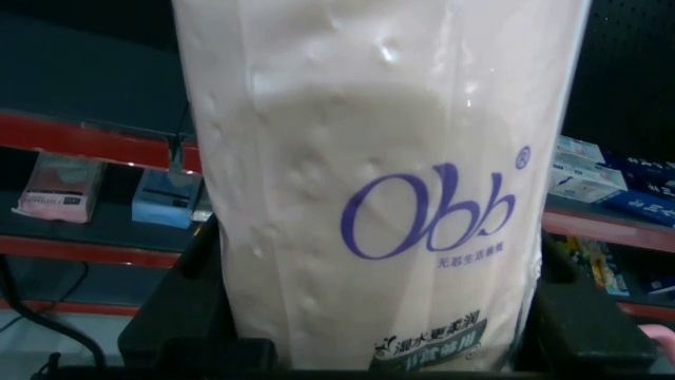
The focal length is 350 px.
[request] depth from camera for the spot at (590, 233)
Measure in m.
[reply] Approx. 0.563 meters
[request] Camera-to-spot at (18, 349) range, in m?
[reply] Approx. 0.925 meters
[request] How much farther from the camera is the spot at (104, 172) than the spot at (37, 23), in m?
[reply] Approx. 0.334 meters
